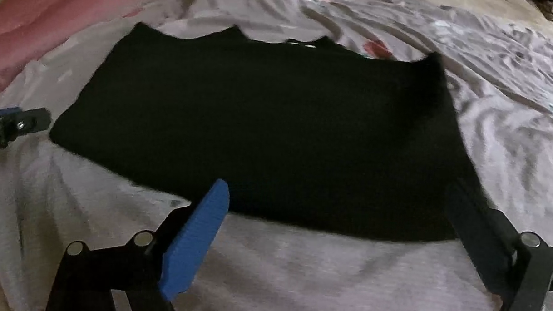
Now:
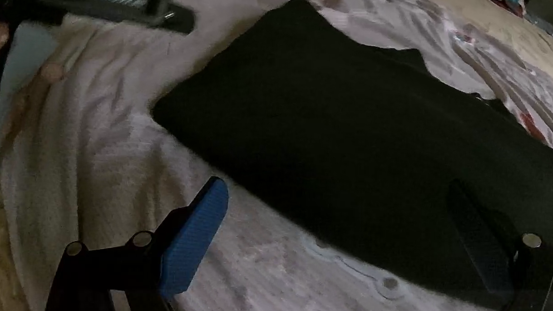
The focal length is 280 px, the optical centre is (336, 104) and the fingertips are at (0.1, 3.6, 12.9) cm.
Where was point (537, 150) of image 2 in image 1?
[363, 68]
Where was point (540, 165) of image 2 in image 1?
[365, 79]
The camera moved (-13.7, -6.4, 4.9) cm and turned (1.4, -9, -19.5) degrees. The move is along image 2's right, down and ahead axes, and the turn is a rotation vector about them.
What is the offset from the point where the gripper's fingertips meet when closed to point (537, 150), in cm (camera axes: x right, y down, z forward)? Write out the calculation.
Same point in image 1: (363, 68)
Lens distortion: too large to triangulate
Estimated depth: about 25.2 cm
Right of the camera: about 22.7 cm
Down from the camera: about 5.2 cm
From the fingertips = (right, down, depth) - fingertips = (22.7, 5.2, 25.2) - (0.1, 3.6, 12.9) = (22.6, 1.6, 12.3) cm
If I closed now, would that point be between the fingertips? no
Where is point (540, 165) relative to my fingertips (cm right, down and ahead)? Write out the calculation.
Same point in image 1: (365, 79)
Lens distortion: too large to triangulate
Estimated depth: about 23.3 cm
Right of the camera: about 21.6 cm
Down from the camera: about 6.5 cm
From the fingertips = (right, down, depth) - fingertips = (21.6, 6.5, 23.3) - (0.1, 3.6, 12.9) = (21.5, 2.9, 10.4) cm
If I closed now, would that point be between the fingertips? no
